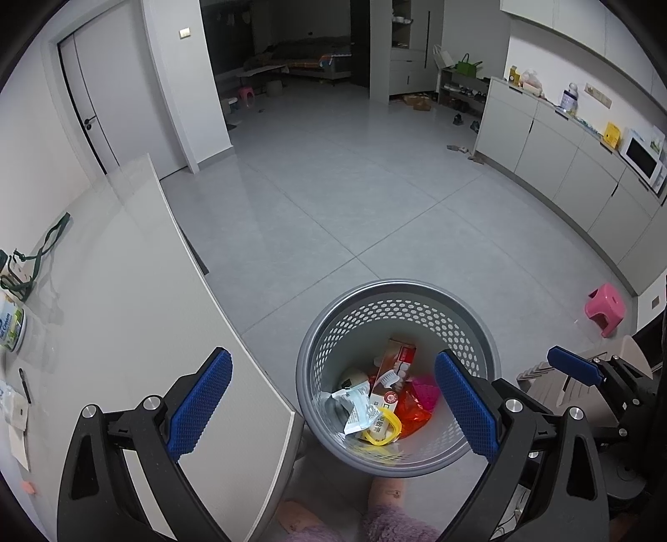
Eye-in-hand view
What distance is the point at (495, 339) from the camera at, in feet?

The z-distance from the camera to the point at (495, 339) is 3.3 feet.

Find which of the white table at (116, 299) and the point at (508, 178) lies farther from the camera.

Ranking the white table at (116, 299) and the point at (508, 178) by depth, the farther comes out as the point at (508, 178).

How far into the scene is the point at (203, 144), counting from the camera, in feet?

Seen from the camera, the point at (203, 144) lies at a depth of 6.0 feet.

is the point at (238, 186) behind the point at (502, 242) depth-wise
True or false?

true

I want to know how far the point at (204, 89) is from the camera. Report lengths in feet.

The point at (204, 89) has a depth from the camera of 4.7 feet.

